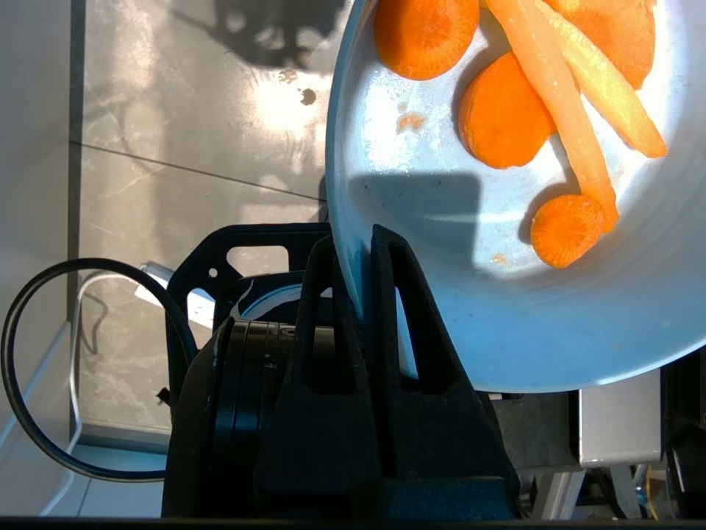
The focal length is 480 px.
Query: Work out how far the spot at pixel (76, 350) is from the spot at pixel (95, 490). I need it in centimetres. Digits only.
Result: 25.7
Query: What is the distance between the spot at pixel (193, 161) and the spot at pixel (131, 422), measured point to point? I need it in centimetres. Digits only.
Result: 57.7
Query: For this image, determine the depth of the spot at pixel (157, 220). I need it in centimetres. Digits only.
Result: 71.1
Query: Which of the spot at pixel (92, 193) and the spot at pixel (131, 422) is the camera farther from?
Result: spot at pixel (131, 422)
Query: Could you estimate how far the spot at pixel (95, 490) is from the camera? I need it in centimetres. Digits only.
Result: 82.1
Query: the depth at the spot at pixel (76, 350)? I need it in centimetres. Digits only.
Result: 81.8
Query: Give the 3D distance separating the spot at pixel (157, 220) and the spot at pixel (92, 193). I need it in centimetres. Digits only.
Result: 9.7
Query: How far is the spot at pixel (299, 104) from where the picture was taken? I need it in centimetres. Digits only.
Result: 64.8
